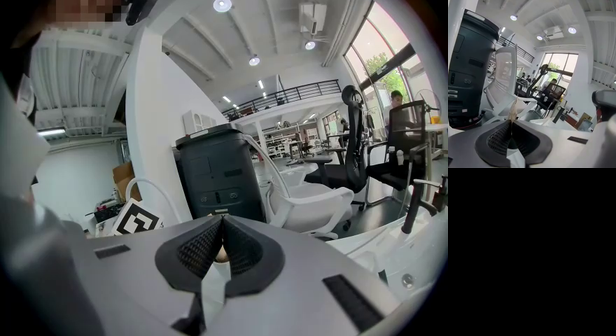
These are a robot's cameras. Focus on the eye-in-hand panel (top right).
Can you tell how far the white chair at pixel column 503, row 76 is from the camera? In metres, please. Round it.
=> 0.5 m
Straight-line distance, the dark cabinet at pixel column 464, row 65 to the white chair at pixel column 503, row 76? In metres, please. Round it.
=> 0.3 m
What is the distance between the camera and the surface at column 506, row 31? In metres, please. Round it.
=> 4.4 m
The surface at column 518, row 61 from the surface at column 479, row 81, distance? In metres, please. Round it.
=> 5.9 m
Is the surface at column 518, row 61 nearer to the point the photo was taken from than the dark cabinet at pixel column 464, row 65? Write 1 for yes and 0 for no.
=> 0
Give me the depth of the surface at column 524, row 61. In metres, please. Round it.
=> 6.1 m
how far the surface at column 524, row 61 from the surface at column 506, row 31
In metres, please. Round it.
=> 3.2 m
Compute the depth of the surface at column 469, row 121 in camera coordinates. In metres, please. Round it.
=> 0.3 m
